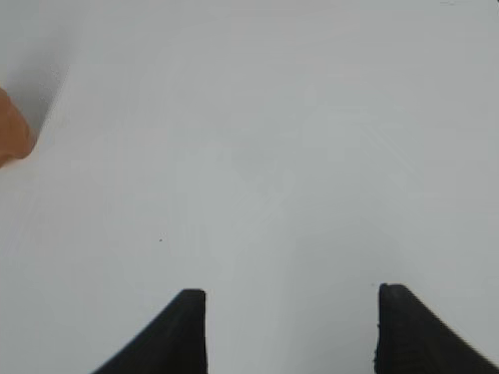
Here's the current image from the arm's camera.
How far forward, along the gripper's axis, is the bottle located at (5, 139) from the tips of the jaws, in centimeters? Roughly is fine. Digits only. 32
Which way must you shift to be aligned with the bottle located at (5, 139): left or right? left
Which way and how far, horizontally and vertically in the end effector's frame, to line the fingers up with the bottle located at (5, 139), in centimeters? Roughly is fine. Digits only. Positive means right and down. -24, 4
